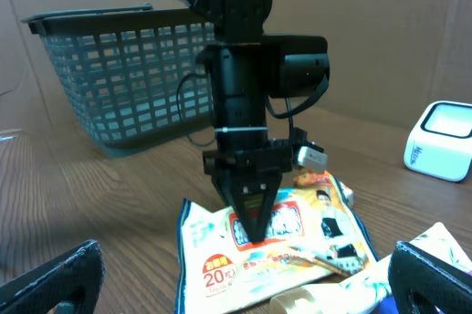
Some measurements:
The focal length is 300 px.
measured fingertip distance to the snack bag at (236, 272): 218 mm
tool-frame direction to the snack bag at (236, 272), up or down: down
